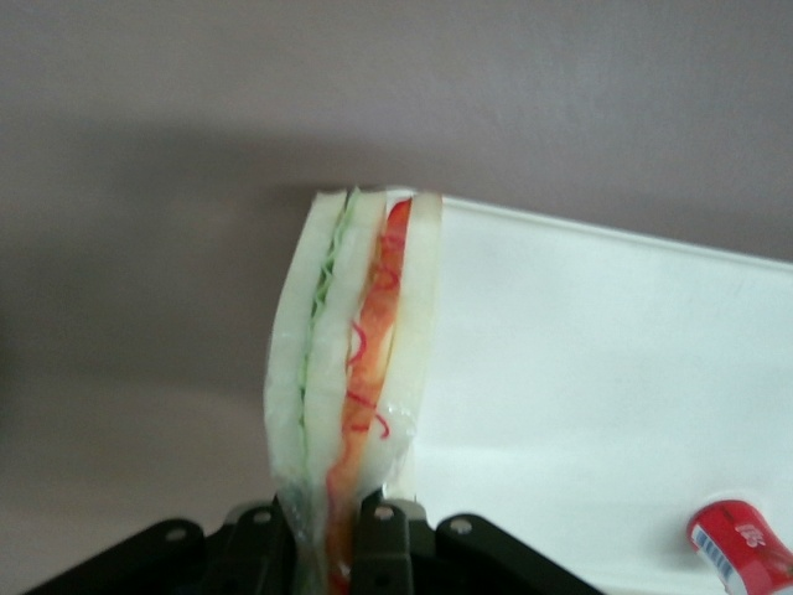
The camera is 261 mm above the table.
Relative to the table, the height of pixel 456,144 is 0 mm.
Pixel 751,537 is 27 mm above the table.
